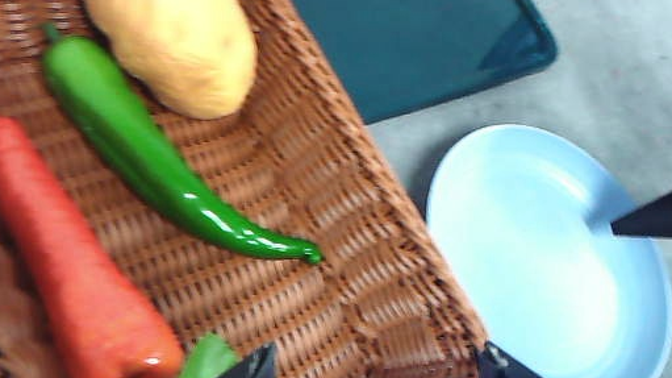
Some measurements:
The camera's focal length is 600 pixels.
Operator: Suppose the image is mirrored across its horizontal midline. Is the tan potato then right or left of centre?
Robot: left
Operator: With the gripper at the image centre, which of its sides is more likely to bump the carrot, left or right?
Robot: left
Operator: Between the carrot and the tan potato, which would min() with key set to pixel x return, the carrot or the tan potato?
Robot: the carrot
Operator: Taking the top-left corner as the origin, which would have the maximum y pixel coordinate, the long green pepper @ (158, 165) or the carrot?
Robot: the carrot
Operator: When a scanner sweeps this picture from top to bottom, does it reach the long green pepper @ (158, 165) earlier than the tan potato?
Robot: no
